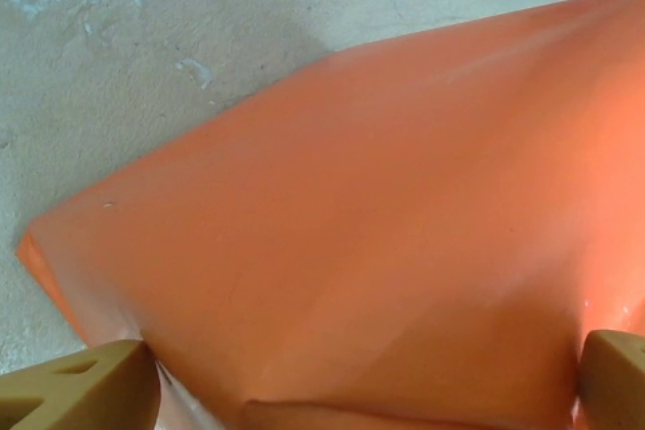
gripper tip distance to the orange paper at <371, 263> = 0.8 in.
